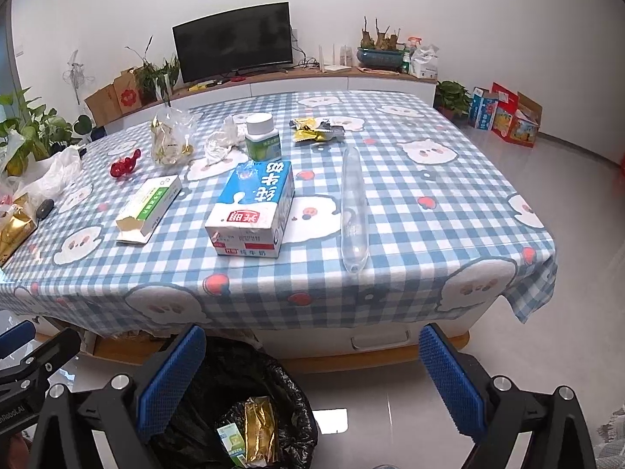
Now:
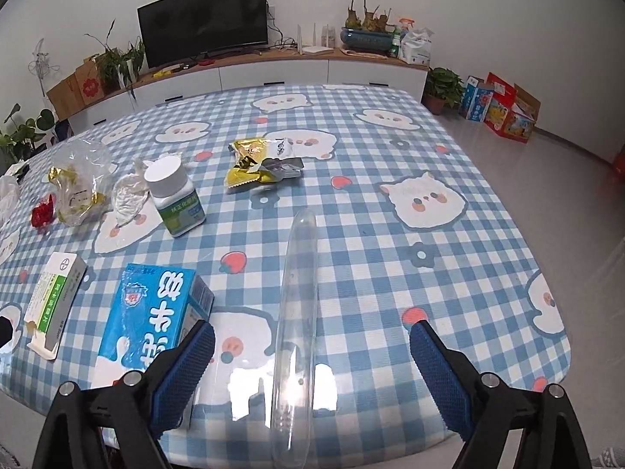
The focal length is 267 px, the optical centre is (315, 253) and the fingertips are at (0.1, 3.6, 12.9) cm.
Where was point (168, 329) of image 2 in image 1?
[276, 183]
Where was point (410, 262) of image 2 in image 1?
[420, 178]
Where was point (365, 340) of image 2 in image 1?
[395, 208]
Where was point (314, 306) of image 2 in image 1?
[363, 192]
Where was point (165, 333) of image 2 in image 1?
[274, 185]
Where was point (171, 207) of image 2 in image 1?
[263, 142]
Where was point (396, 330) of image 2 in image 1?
[415, 205]
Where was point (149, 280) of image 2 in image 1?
[258, 167]
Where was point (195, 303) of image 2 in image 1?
[290, 178]
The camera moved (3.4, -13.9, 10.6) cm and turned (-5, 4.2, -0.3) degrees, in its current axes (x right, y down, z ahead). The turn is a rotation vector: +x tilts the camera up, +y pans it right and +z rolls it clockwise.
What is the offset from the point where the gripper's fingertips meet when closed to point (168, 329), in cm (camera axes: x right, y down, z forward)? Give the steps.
Match in image 1: (276, 183)
Lens distortion: too large to triangulate
Depth by eye ≈ 14.1 cm
Right of the camera ≈ -9.0 cm
Down from the camera ≈ 4.7 cm
From the fingertips = (right, down, depth) − fingertips = (-9.0, 4.7, 14.1) − (0.1, 3.6, 12.9) = (-9.1, 1.1, 1.2) cm
Between the fingers? no
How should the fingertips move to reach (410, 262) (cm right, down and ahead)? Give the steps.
Match in image 1: (420, 178)
Lens distortion: too large to triangulate
Depth by eye ≈ 22.6 cm
Right of the camera ≈ 8.5 cm
Down from the camera ≈ 0.8 cm
From the fingertips = (right, down, depth) − fingertips = (8.5, 0.8, 22.6) − (0.1, 3.6, 12.9) = (8.4, -2.8, 9.7) cm
Between the fingers? no
